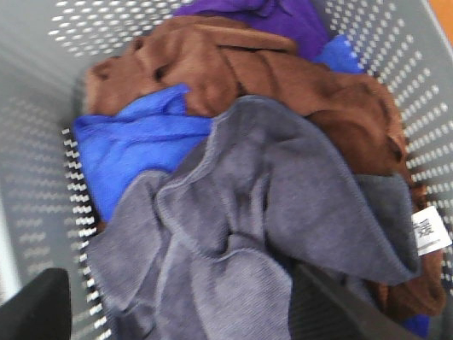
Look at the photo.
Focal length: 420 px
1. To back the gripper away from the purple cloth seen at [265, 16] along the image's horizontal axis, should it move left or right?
Left
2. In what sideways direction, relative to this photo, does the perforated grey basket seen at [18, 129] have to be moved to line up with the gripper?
Right
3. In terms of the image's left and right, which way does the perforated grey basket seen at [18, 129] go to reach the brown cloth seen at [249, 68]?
Right
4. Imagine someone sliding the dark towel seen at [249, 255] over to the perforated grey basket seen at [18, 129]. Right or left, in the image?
Left
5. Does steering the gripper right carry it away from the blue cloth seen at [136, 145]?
Yep
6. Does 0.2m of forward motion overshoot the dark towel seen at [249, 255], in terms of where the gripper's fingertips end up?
Yep
